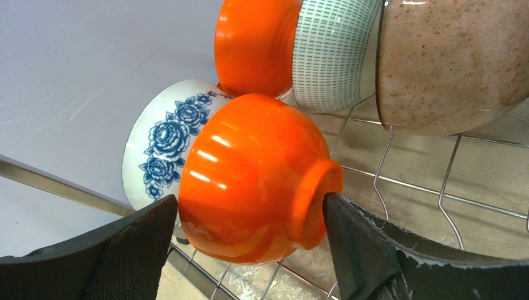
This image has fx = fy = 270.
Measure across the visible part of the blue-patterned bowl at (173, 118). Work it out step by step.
Actual size ≈ 9.9 cm
Opposite edges: (131, 204), (199, 80)
Apparent size = √((199 − 131)² + (204 − 80)²) = 141 px
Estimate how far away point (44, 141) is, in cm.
31.5
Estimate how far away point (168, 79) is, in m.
0.387
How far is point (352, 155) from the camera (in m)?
0.248
